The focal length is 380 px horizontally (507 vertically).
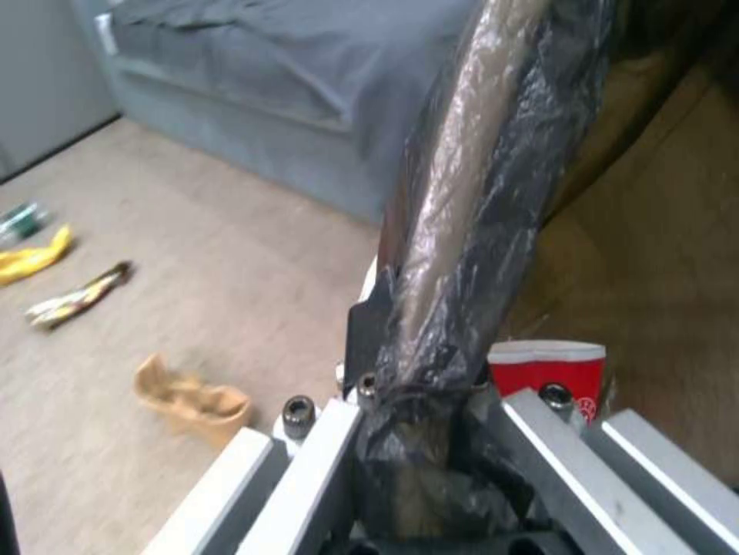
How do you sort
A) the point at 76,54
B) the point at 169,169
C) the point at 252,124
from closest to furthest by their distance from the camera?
the point at 252,124 < the point at 169,169 < the point at 76,54

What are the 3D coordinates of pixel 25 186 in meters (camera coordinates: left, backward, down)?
(1.181, -1.284, -0.242)

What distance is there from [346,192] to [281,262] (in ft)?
0.578

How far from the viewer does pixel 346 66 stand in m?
0.567

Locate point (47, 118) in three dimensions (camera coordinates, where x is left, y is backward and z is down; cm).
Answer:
(120.7, -140.1, -45.5)

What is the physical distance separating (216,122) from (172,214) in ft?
0.726

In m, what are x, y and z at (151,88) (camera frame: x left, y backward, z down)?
(0.707, -1.216, -0.468)

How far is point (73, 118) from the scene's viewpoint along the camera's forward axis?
1.461m

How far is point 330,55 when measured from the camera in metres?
0.581

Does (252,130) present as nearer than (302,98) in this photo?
No

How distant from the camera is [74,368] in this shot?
2.276 ft

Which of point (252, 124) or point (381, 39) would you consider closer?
point (381, 39)

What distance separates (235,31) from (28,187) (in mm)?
1046

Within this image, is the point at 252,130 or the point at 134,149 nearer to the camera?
the point at 252,130

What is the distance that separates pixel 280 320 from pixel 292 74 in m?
0.322

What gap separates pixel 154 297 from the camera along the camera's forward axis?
0.784m

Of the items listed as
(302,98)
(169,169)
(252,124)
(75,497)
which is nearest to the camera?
(75,497)

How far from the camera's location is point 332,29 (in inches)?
23.30

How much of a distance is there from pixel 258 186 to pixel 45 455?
0.605 meters

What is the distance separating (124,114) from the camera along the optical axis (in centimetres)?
153.4

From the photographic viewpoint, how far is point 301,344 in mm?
624

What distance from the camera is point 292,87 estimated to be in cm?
66.8

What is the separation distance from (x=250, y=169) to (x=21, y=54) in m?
0.985
